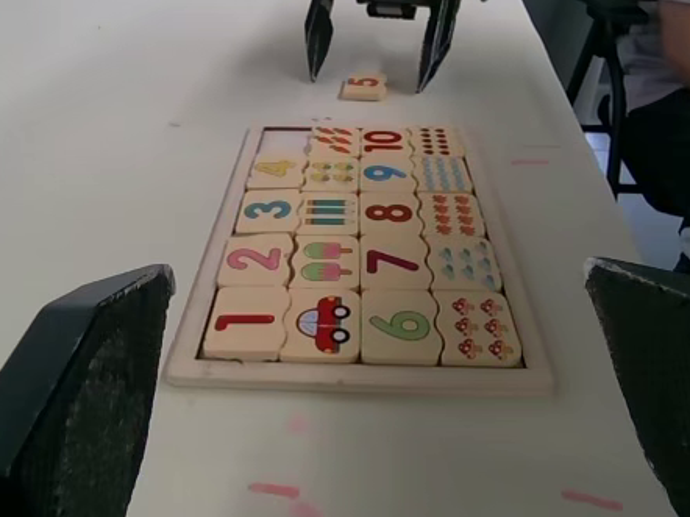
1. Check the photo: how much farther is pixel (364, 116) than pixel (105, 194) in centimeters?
8.2
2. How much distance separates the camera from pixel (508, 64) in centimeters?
45.4
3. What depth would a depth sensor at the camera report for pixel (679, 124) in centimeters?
96.1
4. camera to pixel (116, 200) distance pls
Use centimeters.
29.6
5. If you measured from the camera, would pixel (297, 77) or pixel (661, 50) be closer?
pixel (297, 77)
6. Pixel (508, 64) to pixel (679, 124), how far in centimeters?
64.9
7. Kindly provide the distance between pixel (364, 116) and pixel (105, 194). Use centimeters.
16.5
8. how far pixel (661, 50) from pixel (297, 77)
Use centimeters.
78.5
